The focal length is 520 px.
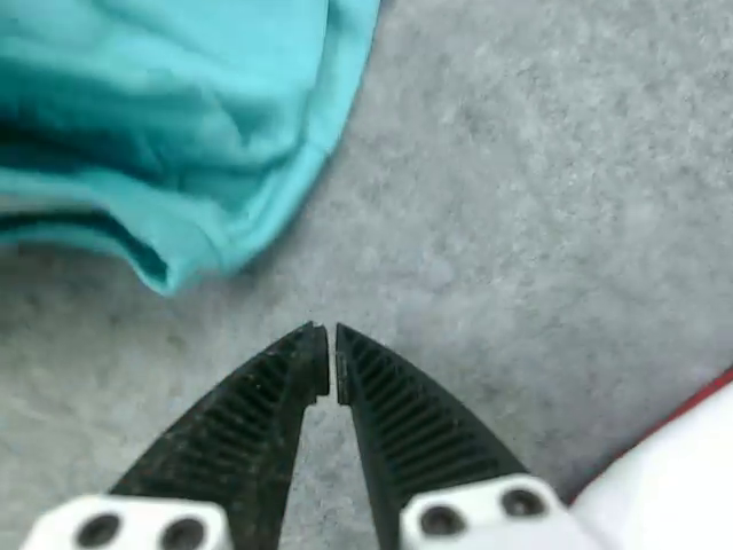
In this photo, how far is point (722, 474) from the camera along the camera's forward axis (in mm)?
142

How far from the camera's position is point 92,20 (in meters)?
0.150

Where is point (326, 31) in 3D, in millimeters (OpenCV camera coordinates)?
(-10, -74, 163)

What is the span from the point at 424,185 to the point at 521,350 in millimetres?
65

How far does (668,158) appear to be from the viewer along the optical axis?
18.5 cm

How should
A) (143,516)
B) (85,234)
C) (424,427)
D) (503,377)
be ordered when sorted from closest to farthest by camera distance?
(143,516), (424,427), (85,234), (503,377)

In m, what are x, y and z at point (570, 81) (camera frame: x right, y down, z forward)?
(0.071, -0.063, 0.177)

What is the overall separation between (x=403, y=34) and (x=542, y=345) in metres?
0.112

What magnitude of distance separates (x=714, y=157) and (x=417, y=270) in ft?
0.386

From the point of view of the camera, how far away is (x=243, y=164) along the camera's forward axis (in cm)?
15.8

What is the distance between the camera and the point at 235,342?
0.525 feet

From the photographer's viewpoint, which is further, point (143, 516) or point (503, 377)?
point (503, 377)

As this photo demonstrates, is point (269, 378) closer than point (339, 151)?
Yes

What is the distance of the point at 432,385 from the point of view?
109mm

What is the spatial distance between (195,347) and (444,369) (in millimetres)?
80

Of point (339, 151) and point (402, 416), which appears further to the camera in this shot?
point (339, 151)

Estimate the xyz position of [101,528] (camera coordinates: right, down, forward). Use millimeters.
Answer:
(-36, 37, 73)

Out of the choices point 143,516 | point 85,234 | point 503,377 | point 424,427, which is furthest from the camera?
point 503,377

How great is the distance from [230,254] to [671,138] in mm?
157

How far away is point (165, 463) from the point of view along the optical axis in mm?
86

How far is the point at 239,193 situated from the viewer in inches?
6.28

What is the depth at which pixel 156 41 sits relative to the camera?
0.504 feet

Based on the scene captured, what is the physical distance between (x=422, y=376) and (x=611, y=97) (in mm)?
129
